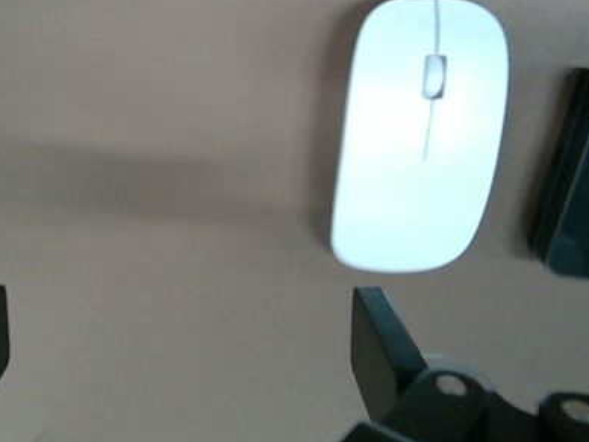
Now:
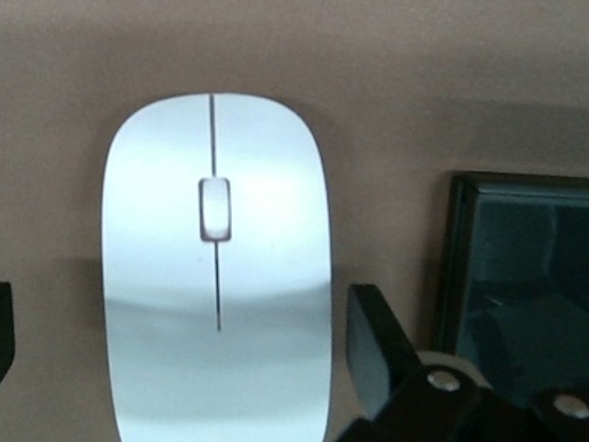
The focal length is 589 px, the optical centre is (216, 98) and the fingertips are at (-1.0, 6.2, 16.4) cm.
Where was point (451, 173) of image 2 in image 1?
[580, 69]
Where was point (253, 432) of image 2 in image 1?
[428, 234]
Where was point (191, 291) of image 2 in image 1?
[410, 130]
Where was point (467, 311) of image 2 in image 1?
[576, 184]
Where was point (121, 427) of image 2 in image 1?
[336, 236]
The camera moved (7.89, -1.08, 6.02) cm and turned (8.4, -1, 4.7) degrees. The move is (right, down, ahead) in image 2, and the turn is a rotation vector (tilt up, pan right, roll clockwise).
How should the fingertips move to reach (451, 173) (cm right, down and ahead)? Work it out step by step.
Match in image 1: (580, 69)
Lens distortion: small
Without the rotation = (580, 69) rotated by (-8.4, 1, -4.7) degrees = (594, 125)
Shift in x = 594 - 451 = 143 px
Pixels from centre = 594 - 216 = 378 px
Depth = (focal length · move right - pixels from centre · move ahead) / shift = (589 · 7.89 - 378 · 6.02) / 143 = (4647.21 - 2275.56) / 143 = 2371.65 / 143 = 16.6 cm
Right of the camera = (x - centre x) · depth / focal length = (451 - 216) · 16.6 / 589 = 6.6 cm
Down from the camera = (y - centre y) · depth / focal length = (173 - 98) · 16.6 / 589 = 2.1 cm
From the fingertips = (right, down, depth) - fingertips = (6.6, 2.1, 16.6) - (-1.0, 6.2, 16.4) = (7.6, -4.1, 0.2) cm
If I closed now, would that point be between the fingertips? no
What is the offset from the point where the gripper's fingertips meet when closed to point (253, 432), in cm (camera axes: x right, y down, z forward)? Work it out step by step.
Match in image 1: (428, 234)
Lens distortion: small
Without the rotation = (428, 234) rotated by (-8.4, 1, -4.7) degrees = (464, 310)
Shift in x = 464 - 253 = 211 px
Pixels from centre = 464 - 216 = 248 px
Depth = (focal length · move right - pixels from centre · move ahead) / shift = (589 · 7.89 - 248 · 6.02) / 211 = (4647.21 - 1492.96) / 211 = 3154.25 / 211 = 14.9 cm
Right of the camera = (x - centre x) · depth / focal length = (253 - 216) · 14.9 / 589 = 0.9 cm
Down from the camera = (y - centre y) · depth / focal length = (432 - 98) · 14.9 / 589 = 8.4 cm
From the fingertips = (right, down, depth) - fingertips = (0.9, 8.4, 14.9) - (-1.0, 6.2, 16.4) = (1.9, 2.2, -1.5) cm
If I closed now, would that point be between the fingertips? no
